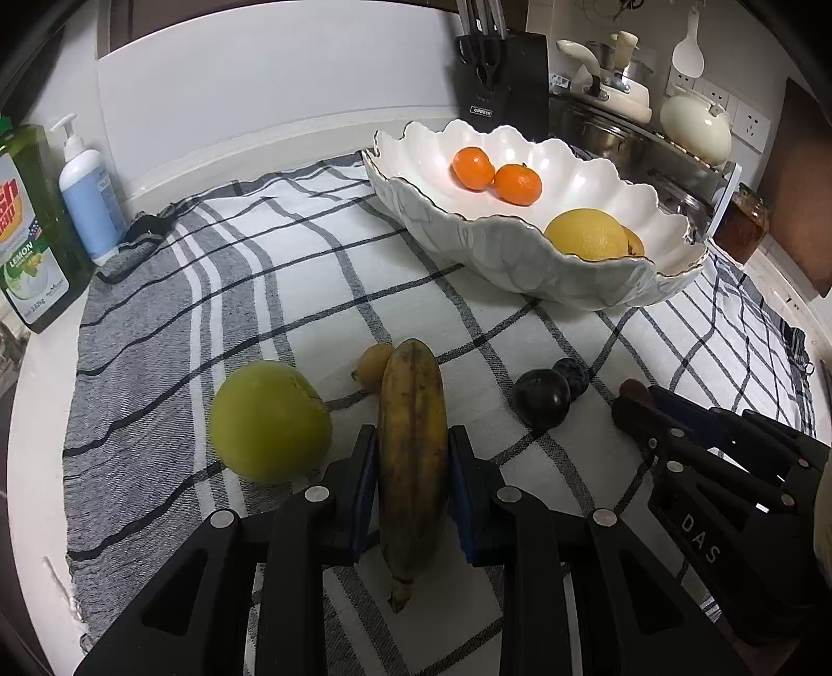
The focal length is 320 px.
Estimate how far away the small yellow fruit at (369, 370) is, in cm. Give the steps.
Real size ≈ 2.2 cm
Endpoints: (363, 388), (379, 344)
Size in the image = √((379 − 363)² + (388 − 344)²) = 47 px
Depth = focal length × real size / size in the image = 320 × 2.2 / 47 = 15.0 cm
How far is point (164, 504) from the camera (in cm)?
10.4
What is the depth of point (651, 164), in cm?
43.1
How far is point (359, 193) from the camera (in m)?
0.287
